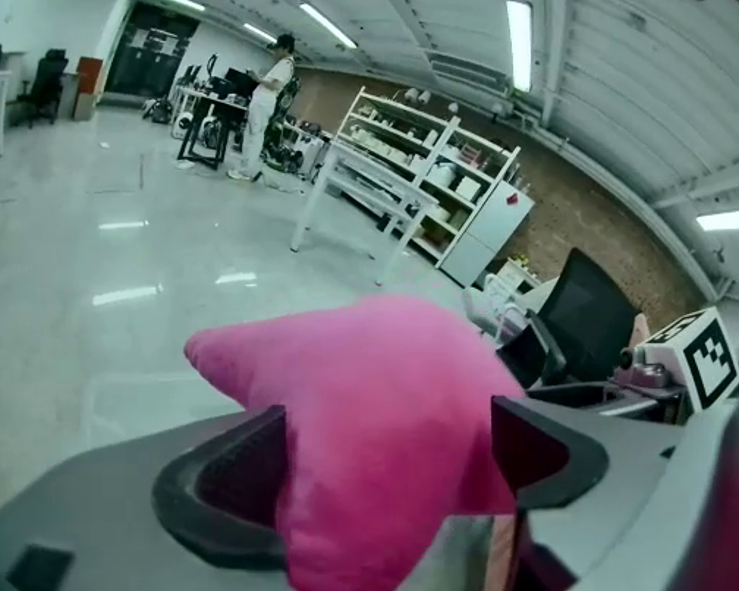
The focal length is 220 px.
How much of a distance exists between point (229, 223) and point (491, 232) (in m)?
2.915

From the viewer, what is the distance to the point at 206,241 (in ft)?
3.849

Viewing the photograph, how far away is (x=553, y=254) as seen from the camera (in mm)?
2669

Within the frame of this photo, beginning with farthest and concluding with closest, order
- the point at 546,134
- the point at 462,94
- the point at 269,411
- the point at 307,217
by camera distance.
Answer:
the point at 462,94, the point at 546,134, the point at 307,217, the point at 269,411

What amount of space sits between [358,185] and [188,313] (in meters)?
1.359

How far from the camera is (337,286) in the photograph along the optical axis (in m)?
1.497

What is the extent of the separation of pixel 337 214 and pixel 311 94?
12.925ft

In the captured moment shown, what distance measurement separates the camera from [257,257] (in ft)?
4.310

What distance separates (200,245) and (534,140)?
169.25 inches

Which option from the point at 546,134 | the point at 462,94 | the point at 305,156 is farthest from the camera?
the point at 305,156

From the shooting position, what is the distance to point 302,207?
245.2 centimetres

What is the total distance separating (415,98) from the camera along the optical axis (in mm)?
2900

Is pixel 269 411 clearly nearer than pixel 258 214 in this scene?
Yes

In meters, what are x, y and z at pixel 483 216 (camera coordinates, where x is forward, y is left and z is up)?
(2.644, -1.508, 1.070)

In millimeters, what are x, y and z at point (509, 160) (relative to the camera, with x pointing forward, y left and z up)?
(2276, -1782, 1768)

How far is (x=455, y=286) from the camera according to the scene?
2.871 meters

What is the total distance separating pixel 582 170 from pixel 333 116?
4699mm

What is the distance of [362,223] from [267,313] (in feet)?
7.928

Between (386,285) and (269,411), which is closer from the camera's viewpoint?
(269,411)

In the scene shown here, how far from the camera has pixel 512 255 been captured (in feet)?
9.903

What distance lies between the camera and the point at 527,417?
63mm

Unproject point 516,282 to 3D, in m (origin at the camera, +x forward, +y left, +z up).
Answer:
(2.689, -2.036, 0.183)

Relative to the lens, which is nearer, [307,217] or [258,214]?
[307,217]
